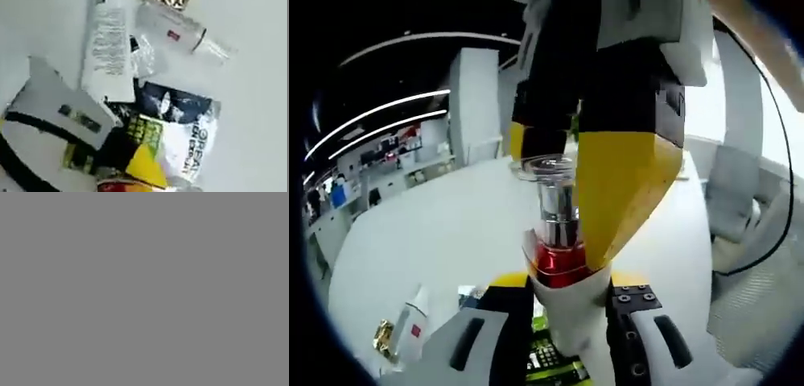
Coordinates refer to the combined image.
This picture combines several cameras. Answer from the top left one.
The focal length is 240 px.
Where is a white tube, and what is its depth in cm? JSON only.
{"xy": [110, 40], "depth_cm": 25.7}
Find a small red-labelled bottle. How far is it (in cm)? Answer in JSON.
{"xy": [180, 31], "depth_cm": 26.5}
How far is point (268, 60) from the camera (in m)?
0.30
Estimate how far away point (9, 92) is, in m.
0.07
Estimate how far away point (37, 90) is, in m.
0.12
